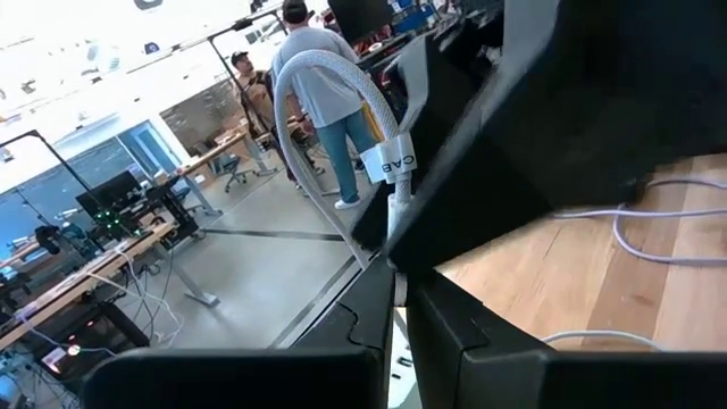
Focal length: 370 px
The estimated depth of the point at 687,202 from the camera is 36 cm.
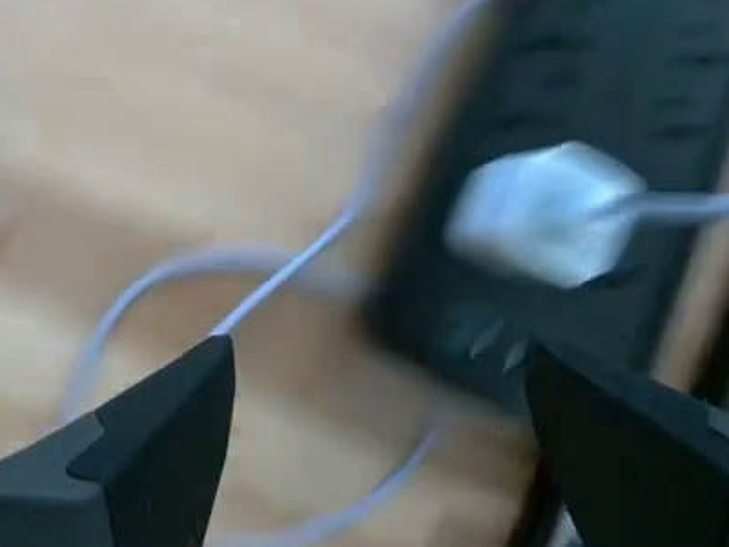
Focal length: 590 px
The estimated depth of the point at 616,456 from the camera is 8 cm.
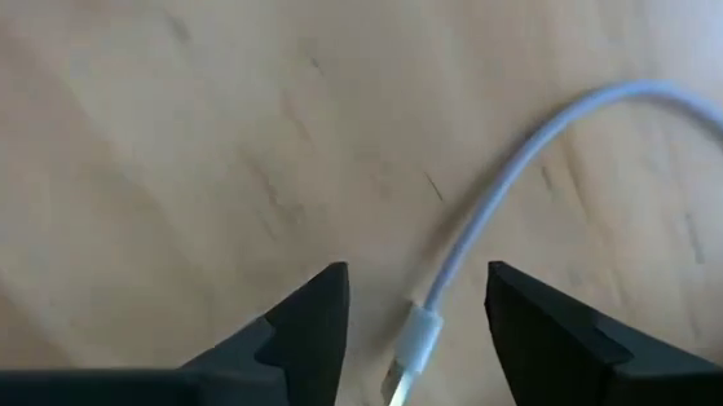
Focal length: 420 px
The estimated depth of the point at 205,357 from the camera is 6 cm.
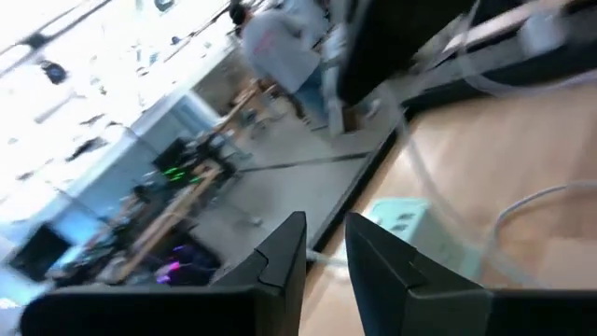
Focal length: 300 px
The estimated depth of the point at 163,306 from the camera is 3 cm.
